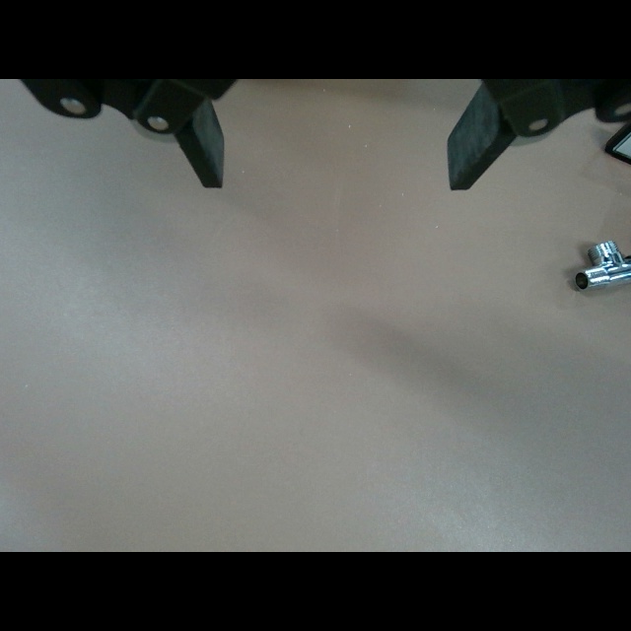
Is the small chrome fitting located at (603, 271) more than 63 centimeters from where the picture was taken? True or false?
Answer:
False
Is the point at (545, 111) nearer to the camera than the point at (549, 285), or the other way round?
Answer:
The point at (545, 111)
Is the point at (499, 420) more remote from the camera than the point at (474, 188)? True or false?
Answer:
False
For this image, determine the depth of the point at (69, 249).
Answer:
Approx. 32.6 centimeters
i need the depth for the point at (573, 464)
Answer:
Approx. 28.9 centimeters
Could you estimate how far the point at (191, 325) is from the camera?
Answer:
Approx. 31.2 centimeters
